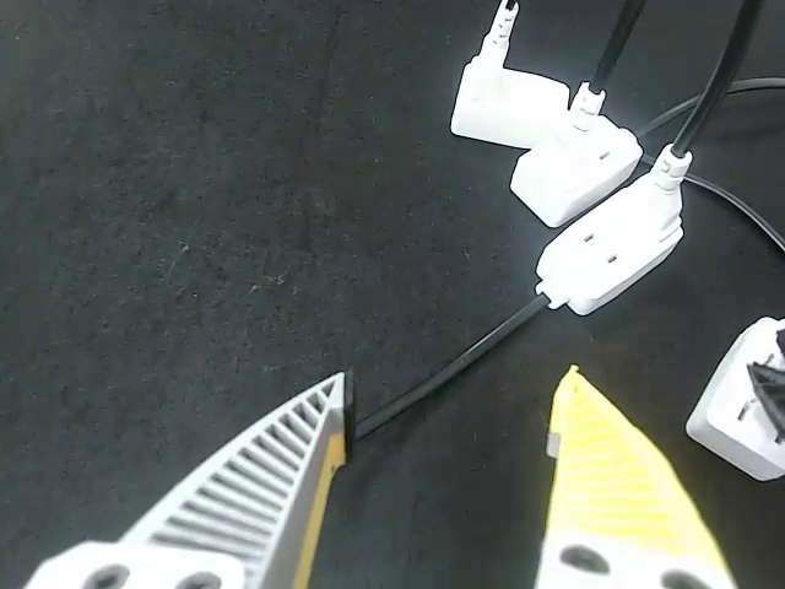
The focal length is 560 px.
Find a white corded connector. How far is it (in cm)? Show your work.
Pixel: (508, 107)
Edges: (467, 64), (568, 89)
Apparent span = sqrt((568 - 467)^2 + (89 - 64)^2) = 104 px
Real span: about 4.7 cm
Depth = focal length * real span / apparent span = 560 * 4.7 / 104 = 25.3 cm
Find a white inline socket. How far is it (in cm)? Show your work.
Pixel: (611, 246)
Edges: (600, 206), (651, 268)
Apparent span = sqrt((651 - 600)^2 + (268 - 206)^2) = 80 px
Real span: about 3.0 cm
Depth = focal length * real span / apparent span = 560 * 3.0 / 80 = 21.0 cm
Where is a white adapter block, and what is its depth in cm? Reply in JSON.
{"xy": [729, 422], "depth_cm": 17.9}
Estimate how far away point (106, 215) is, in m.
0.24
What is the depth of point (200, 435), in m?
0.20
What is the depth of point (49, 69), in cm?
27.6
